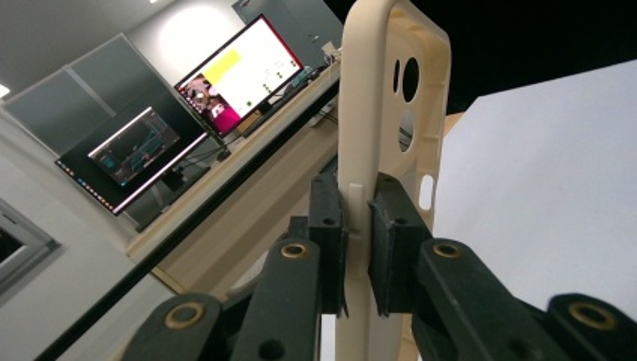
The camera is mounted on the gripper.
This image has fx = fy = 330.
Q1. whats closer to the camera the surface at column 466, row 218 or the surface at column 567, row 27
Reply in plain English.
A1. Looks like the surface at column 466, row 218.

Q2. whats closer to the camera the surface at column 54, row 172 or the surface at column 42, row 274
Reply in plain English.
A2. Looks like the surface at column 42, row 274.

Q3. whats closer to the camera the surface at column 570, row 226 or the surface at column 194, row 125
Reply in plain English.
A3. Looks like the surface at column 570, row 226.

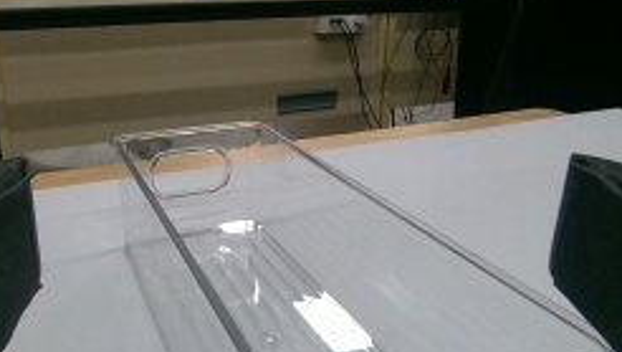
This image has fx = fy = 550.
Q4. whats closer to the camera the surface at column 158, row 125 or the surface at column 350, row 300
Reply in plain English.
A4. Looks like the surface at column 350, row 300.

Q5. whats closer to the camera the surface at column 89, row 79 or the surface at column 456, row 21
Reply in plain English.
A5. Looks like the surface at column 89, row 79.

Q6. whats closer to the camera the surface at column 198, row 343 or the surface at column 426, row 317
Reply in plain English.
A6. Looks like the surface at column 198, row 343.

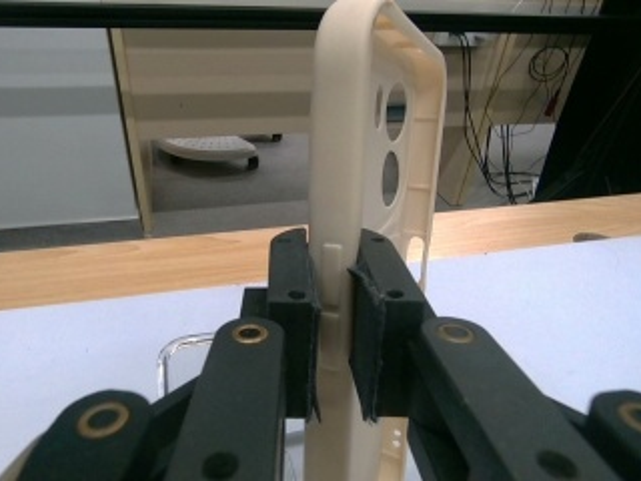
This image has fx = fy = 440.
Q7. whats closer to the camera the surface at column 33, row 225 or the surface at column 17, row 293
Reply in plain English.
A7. Looks like the surface at column 17, row 293.

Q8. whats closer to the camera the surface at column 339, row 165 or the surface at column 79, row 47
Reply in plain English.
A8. Looks like the surface at column 339, row 165.

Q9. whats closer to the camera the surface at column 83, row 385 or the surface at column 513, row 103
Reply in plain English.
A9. Looks like the surface at column 83, row 385.

